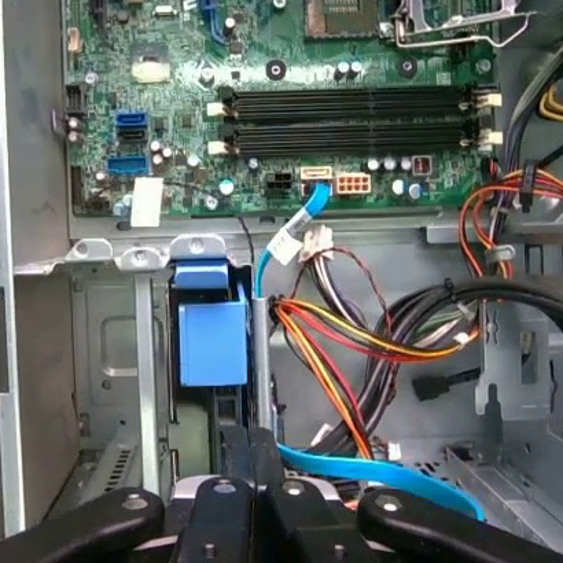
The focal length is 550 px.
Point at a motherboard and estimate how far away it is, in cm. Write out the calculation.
Location: (239, 69)
Opposite edges: (65, 60), (493, 60)
Apparent size = 493 − 65 = 428 px
Physical size ≈ 24.5 cm
Depth = focal length × physical size ÷ apparent size = 550 × 24.5 ÷ 428 = 31.5 cm
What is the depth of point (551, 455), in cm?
27.2
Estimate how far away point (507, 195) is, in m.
0.296
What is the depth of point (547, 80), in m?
0.293
